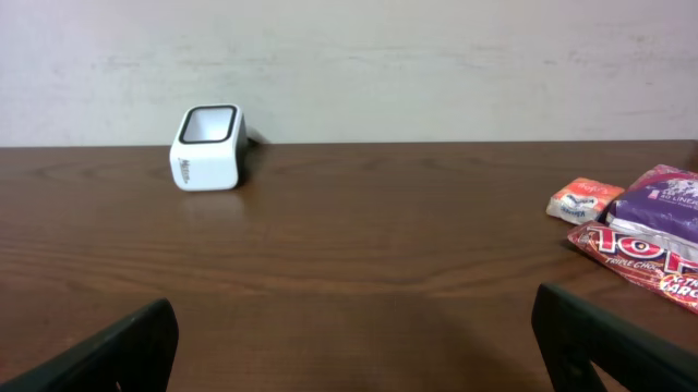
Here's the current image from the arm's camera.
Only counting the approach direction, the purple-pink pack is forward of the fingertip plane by 22.2 centimetres.
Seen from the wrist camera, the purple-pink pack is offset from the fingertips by 28.7 centimetres to the right.
